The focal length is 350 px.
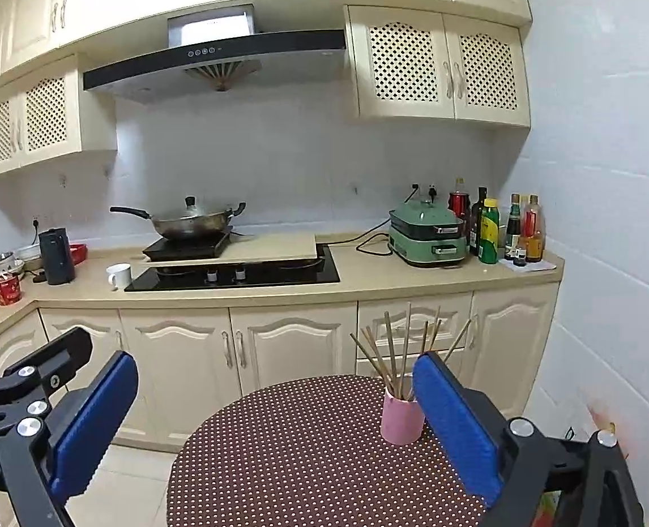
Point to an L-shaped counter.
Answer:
(366, 279)

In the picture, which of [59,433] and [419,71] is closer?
[59,433]

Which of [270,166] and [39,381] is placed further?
[270,166]

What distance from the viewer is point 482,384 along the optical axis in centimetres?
122.8

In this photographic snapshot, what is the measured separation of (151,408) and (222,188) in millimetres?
995

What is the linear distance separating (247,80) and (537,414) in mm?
1913

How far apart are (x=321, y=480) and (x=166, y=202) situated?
4.566 ft

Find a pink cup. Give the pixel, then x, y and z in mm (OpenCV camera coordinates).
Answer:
[401,421], at (139, 268, 547)

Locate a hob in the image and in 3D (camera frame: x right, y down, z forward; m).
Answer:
[236, 274], at (-0.290, 0.036, 1.132)

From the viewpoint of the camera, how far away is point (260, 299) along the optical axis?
1.04m

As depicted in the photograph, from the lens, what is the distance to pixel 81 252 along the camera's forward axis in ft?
4.73

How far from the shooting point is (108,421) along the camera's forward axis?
84 mm

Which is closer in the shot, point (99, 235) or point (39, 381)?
point (39, 381)

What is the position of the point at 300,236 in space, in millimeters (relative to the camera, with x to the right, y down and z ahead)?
(-95, -108, 1393)

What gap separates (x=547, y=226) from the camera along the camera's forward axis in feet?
3.87

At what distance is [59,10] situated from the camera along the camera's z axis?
0.79 meters

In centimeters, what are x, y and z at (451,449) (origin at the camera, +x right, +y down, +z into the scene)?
(4.2, 5.8, 9.5)

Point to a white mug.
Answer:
[118,275]

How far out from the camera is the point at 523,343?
1.19 meters

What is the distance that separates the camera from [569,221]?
1036mm

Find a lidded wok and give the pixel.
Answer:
(191, 223)

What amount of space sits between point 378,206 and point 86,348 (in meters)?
1.50

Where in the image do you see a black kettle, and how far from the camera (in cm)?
(56,255), 111.3 cm
